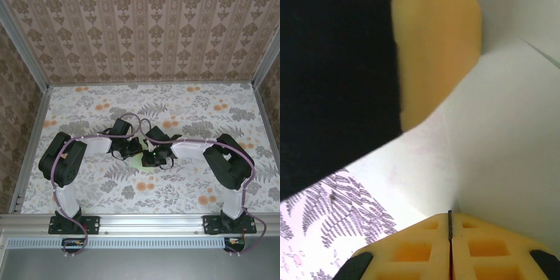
What's the planar correction from the current tool axis to the paper at pixel (x=537, y=145)? Right 2.6 cm / up 3.8 cm.
How far is the paper at pixel (x=537, y=145) from where the picture was taken? 7.1 cm.
